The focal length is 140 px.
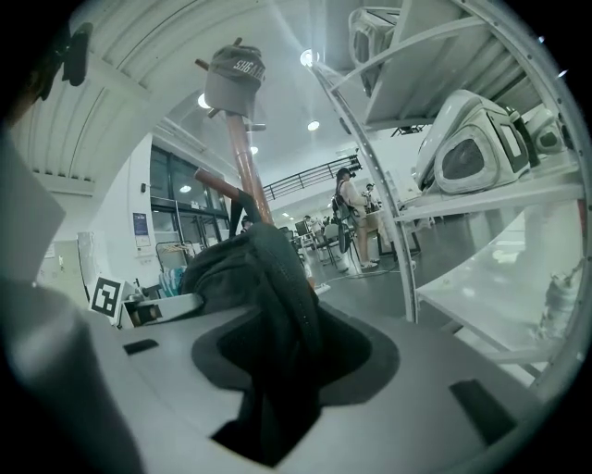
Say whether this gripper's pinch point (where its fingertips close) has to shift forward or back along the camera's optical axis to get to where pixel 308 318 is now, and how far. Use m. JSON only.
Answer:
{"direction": "back", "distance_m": 0.021}

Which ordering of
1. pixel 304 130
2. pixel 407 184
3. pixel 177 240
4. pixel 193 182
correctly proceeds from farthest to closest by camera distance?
pixel 304 130 → pixel 193 182 → pixel 407 184 → pixel 177 240

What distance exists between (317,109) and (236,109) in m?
5.09

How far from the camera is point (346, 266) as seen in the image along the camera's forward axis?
7.482 ft

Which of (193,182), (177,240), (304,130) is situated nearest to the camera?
(177,240)

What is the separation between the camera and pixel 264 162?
18.116 ft

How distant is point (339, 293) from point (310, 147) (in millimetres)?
5756

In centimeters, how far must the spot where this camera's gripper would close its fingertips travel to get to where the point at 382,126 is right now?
76.3

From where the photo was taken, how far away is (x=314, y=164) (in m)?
5.50

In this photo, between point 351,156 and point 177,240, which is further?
point 351,156

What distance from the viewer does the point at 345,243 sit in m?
1.82

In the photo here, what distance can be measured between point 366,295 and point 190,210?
4.57 meters

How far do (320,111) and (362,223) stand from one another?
4.29 m

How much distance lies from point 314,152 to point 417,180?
599.4cm

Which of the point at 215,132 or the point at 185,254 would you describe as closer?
the point at 185,254

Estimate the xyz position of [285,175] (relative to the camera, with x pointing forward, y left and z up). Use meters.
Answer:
(5.645, 0.453, 2.516)

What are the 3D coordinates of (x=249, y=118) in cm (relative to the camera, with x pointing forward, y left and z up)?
(23.4, 9.8, 24.5)

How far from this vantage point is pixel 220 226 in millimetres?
4750

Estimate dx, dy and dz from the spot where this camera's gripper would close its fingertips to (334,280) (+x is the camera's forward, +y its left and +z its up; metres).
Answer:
(1.790, -0.554, -0.608)

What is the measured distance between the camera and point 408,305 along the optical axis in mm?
474

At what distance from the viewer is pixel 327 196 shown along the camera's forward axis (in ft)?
18.05

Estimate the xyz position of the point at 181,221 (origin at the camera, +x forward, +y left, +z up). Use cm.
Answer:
(311.7, 305.9, 34.7)

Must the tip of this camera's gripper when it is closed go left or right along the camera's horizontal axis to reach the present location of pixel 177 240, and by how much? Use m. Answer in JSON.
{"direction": "left", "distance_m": 2.914}

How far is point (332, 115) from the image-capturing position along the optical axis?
3817 millimetres

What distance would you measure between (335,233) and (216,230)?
396.1cm

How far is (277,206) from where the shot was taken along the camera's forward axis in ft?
18.84

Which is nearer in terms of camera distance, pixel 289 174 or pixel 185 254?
pixel 185 254
